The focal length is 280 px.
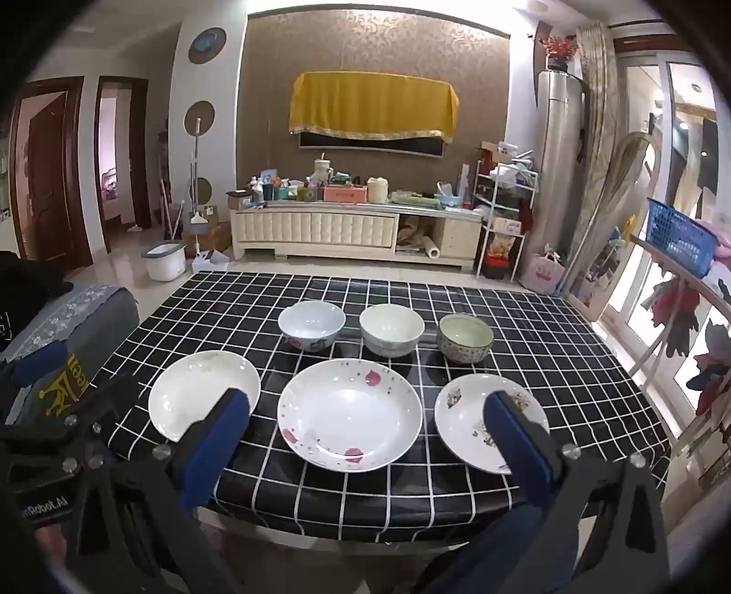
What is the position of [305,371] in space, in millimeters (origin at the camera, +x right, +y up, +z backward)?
(-88, -88, -389)

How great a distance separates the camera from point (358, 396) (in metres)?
0.396

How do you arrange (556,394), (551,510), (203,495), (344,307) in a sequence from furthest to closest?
(344,307)
(556,394)
(203,495)
(551,510)

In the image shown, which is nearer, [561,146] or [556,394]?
[556,394]

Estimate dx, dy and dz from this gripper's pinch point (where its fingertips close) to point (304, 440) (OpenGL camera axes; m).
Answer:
(-0.079, -0.128, -0.190)

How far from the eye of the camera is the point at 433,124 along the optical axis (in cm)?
162.6

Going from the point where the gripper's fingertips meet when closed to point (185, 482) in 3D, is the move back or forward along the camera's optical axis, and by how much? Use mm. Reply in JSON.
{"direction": "back", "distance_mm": 70}

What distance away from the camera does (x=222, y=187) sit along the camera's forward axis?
188.9 cm

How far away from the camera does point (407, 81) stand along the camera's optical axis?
4.792ft

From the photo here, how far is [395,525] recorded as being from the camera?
0.241 metres

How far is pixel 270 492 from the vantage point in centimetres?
25.6

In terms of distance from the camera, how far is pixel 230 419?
0.093m

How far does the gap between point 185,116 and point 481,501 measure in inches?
107.87

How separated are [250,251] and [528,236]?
2.100 m

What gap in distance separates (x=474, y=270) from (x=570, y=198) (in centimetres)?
99.3

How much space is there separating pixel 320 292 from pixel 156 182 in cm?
346.3

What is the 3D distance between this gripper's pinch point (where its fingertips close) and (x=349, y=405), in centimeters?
27.3

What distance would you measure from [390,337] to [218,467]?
17.66 inches

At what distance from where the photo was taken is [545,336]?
56.3 cm

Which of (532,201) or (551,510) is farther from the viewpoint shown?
(532,201)

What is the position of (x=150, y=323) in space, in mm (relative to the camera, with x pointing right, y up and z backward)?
(-491, -30, -492)

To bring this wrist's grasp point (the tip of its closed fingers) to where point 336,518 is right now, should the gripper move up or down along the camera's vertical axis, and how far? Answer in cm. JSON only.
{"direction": "down", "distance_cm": 19.2}

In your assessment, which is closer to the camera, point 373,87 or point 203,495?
point 203,495

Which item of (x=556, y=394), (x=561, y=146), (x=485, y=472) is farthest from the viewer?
(x=561, y=146)

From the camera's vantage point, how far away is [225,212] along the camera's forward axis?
2001 mm

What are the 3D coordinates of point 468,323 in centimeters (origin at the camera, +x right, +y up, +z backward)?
(19.5, -2.7, -51.3)

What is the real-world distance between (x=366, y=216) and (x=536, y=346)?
1.439 m
